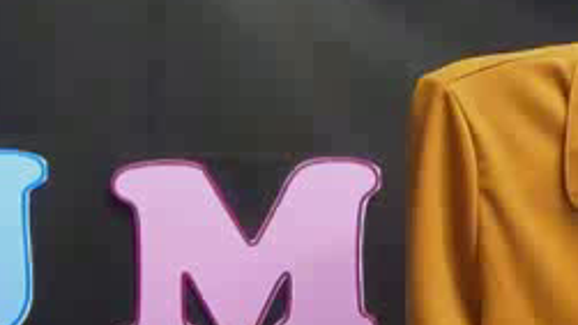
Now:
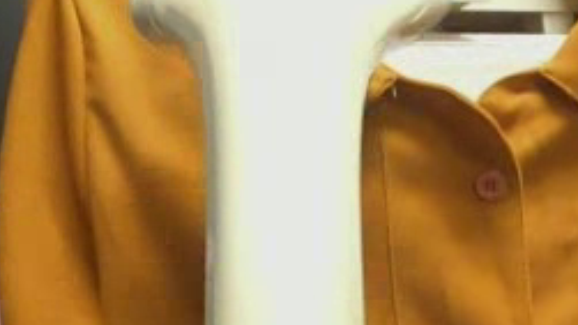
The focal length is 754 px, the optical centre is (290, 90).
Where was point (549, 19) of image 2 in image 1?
out of view
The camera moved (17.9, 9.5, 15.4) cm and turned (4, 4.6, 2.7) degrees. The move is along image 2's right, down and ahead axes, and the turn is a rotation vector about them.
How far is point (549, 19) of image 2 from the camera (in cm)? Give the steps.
Same point in image 1: out of view, so can't triangulate
Estimated depth ≈ 37.0 cm
